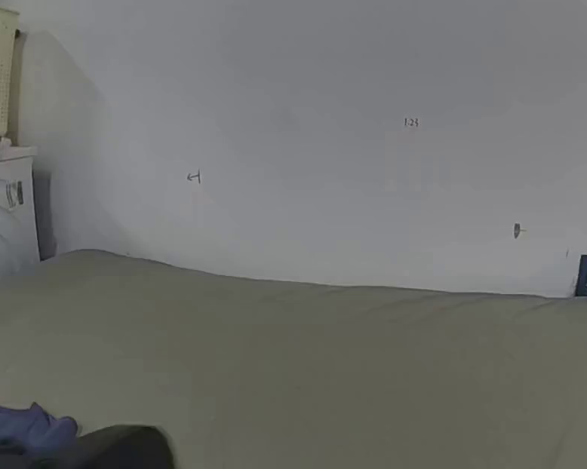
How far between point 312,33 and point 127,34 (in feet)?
2.078

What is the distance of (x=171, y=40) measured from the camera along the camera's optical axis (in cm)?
125.4

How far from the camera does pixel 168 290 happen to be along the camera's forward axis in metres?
1.102

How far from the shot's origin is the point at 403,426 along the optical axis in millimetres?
580

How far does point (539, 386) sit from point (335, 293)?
22.93 inches

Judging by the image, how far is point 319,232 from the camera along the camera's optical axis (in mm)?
1258

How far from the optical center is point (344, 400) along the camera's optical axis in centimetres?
65.7

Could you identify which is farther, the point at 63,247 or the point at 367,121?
the point at 63,247

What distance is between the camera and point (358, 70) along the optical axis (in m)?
1.137

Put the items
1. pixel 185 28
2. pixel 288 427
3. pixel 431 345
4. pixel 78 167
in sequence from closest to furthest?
1. pixel 288 427
2. pixel 431 345
3. pixel 185 28
4. pixel 78 167

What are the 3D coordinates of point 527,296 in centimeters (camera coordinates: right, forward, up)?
(65.1, 107.2, -18.2)

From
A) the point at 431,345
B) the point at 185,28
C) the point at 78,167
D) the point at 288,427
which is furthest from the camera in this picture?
the point at 78,167

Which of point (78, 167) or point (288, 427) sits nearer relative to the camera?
point (288, 427)

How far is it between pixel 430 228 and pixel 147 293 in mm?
792

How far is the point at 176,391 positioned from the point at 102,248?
3.115ft

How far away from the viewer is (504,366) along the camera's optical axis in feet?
2.355

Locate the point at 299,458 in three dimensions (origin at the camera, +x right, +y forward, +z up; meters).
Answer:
(-0.005, 0.529, -0.296)

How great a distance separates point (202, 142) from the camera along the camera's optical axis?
50.90 inches

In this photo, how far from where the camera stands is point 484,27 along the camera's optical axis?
1.021m

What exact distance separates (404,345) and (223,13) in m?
1.062

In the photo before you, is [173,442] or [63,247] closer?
[173,442]

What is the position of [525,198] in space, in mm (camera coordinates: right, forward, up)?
(654, 1091, 104)

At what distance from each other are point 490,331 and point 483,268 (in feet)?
1.120
